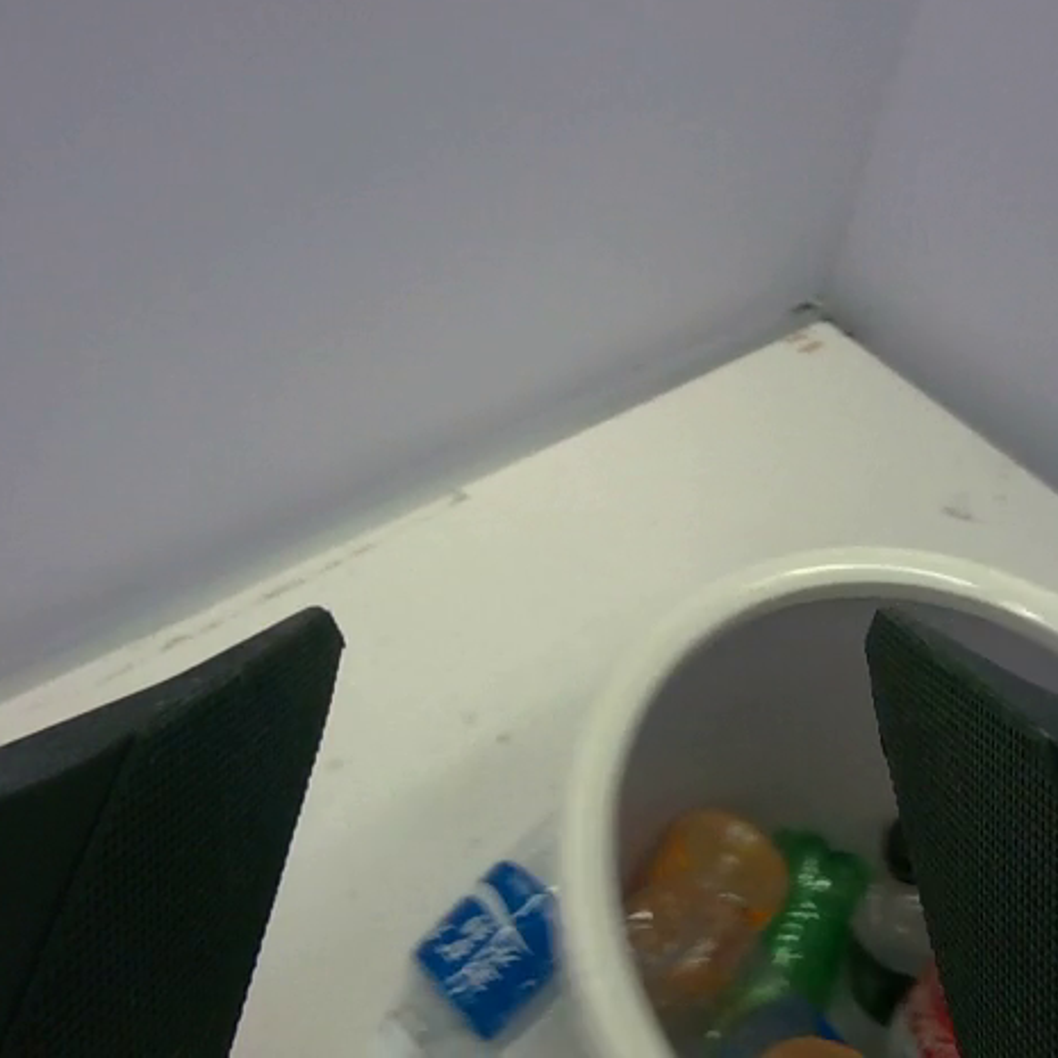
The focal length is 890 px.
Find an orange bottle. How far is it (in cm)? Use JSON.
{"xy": [713, 881], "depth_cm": 42.7}
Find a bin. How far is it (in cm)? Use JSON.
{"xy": [740, 711], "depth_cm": 40.2}
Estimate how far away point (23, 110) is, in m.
0.40
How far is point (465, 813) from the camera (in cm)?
55.4
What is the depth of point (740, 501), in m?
0.75
